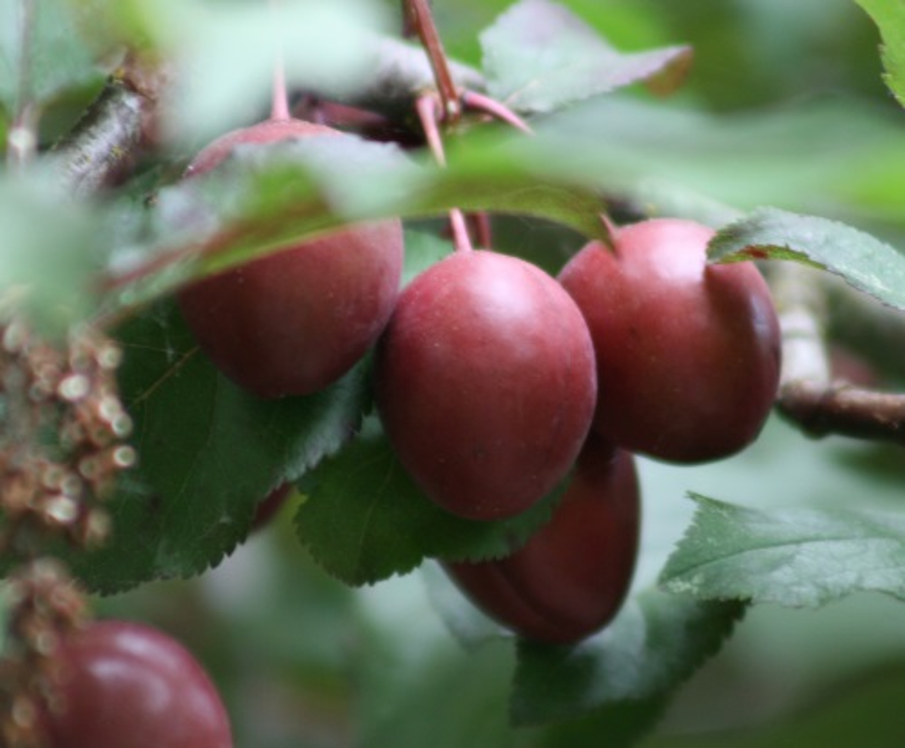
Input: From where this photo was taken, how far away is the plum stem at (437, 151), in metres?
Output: 0.281 m
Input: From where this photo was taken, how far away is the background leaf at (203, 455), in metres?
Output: 0.265 m
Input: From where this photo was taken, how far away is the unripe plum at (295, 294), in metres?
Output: 0.231 m
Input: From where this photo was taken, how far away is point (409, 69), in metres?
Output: 0.309 m
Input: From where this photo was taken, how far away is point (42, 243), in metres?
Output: 0.172 m
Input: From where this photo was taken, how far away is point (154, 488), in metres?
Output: 0.265 m
